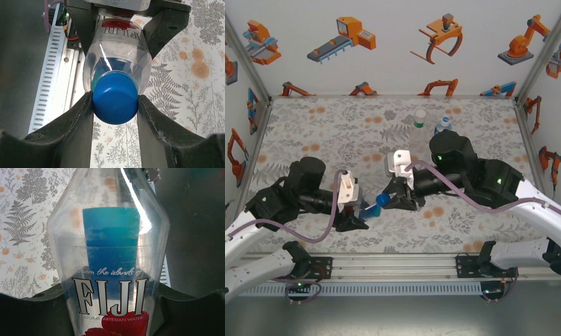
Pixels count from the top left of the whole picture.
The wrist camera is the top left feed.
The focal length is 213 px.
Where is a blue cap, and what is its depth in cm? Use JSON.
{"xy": [115, 98], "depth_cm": 13.1}
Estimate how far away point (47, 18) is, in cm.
54.6
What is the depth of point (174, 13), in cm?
16.8
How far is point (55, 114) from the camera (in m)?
0.480
